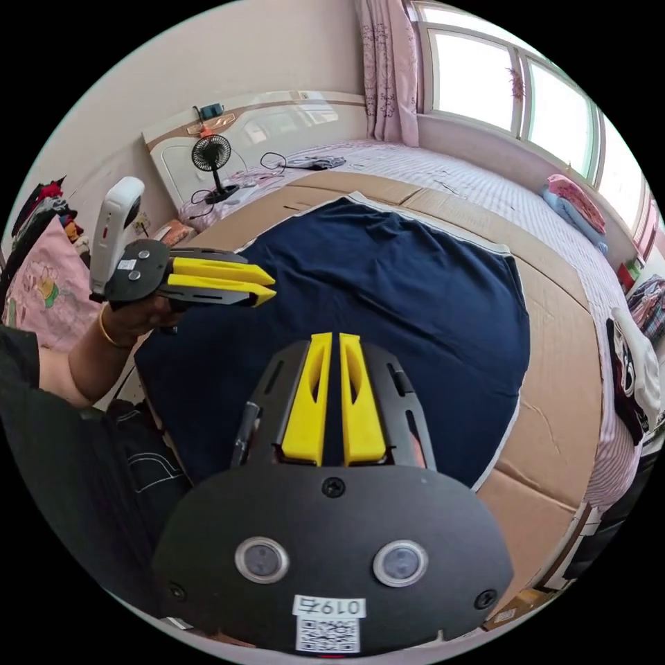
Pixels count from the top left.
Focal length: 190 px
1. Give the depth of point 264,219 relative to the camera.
656 millimeters.
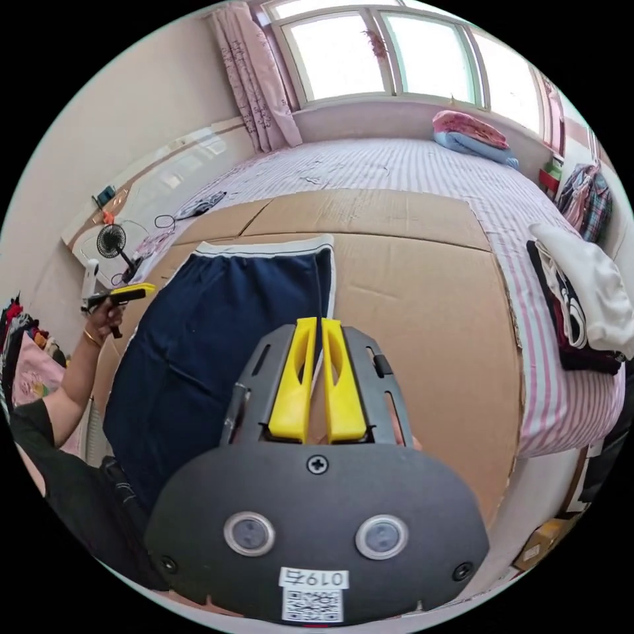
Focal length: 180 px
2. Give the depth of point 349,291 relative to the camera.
405 millimeters.
